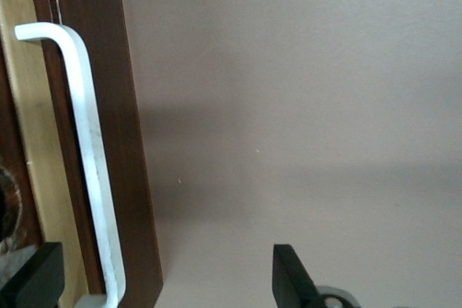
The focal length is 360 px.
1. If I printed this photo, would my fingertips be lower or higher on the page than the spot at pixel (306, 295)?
Higher
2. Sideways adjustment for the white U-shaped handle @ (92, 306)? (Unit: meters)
Left 0.045 m
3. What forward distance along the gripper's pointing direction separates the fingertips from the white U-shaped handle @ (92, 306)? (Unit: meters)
0.031 m
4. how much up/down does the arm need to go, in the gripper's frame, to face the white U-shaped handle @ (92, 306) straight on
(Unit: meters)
Down 0.040 m
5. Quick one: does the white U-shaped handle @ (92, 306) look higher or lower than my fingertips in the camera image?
Lower
